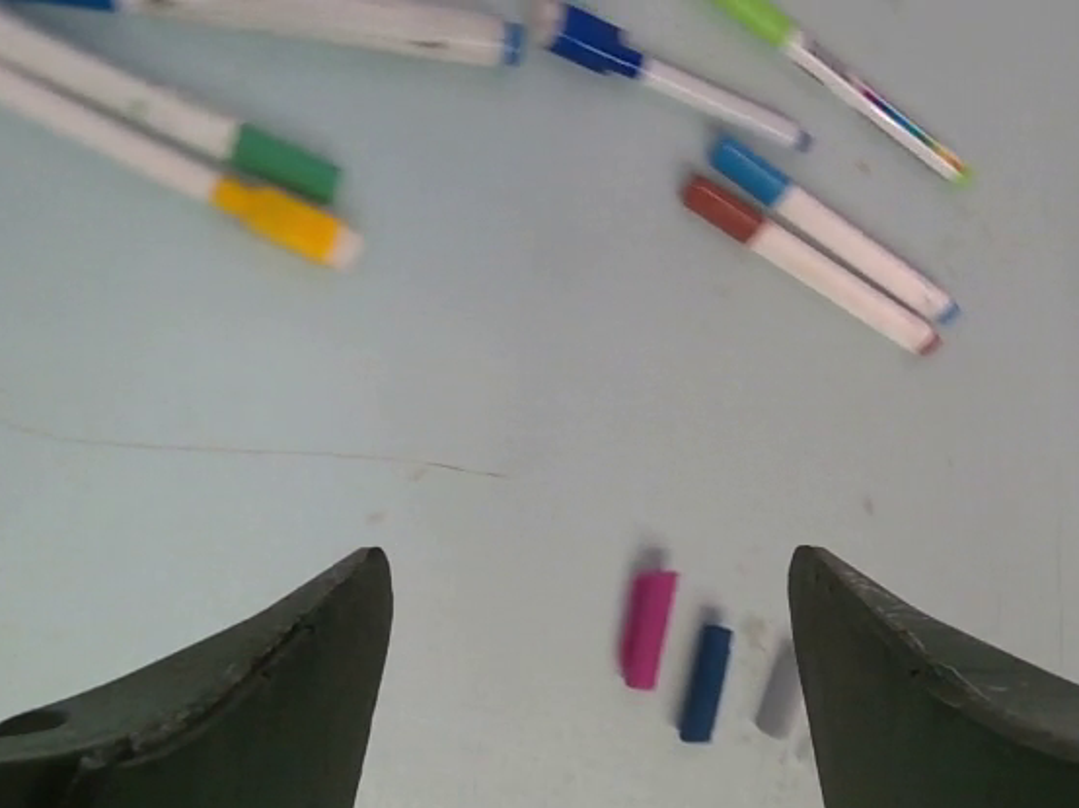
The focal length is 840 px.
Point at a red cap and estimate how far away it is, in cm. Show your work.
Location: (715, 203)
Edges: (686, 185), (757, 230)
Size in pixels = √((757 − 686)² + (230 − 185)²) = 84 px
Real size ≈ 3.0 cm
Distance = focal length × real size ÷ size in pixels = 840 × 3.0 ÷ 84 = 30.0 cm
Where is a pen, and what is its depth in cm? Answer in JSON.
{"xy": [807, 49], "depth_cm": 31.3}
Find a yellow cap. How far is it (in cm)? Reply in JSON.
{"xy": [291, 222], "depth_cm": 23.9}
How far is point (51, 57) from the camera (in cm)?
21.8
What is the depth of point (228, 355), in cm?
24.2
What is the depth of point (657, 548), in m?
0.298
